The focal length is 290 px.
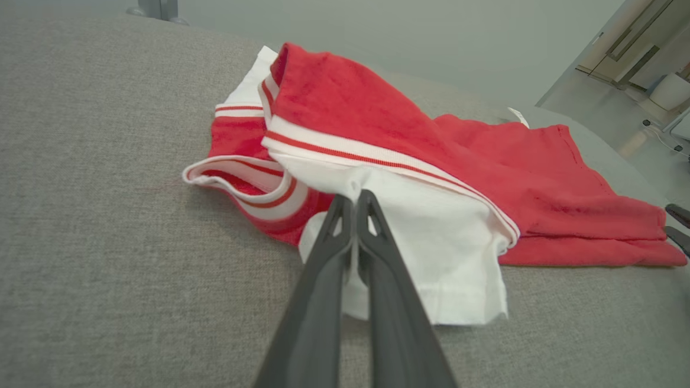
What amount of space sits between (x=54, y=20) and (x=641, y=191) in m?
0.689

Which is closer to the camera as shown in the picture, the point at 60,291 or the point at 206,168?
the point at 60,291

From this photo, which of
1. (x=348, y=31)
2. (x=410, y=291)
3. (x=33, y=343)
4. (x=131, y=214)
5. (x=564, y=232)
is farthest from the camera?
(x=348, y=31)

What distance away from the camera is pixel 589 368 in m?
0.167

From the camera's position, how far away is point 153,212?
0.431 feet

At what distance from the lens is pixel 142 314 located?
0.108 metres

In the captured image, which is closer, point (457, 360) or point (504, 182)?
point (457, 360)

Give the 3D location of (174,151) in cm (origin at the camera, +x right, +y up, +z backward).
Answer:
(-9.4, 2.3, -15.6)

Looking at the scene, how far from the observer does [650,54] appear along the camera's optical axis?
2.630 meters

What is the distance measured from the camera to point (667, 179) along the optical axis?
1800mm

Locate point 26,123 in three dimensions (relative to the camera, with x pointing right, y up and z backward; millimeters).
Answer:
(-163, 36, -137)

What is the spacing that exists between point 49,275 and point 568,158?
1.421 feet

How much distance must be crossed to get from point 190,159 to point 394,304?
0.455 feet

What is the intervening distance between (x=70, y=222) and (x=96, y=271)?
0.088ft

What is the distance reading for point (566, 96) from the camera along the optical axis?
2291 mm

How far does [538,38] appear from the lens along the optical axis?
0.635 metres

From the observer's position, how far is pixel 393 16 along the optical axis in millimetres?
559

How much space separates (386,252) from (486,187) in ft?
0.513

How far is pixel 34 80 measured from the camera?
157mm

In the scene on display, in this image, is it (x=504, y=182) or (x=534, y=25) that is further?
(x=534, y=25)

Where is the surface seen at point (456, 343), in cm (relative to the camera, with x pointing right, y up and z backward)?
(5.7, -7.6, -14.7)

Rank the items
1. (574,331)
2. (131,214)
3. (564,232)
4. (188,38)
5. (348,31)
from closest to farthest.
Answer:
(131,214)
(574,331)
(564,232)
(188,38)
(348,31)

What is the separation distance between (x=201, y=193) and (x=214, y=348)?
7.3cm
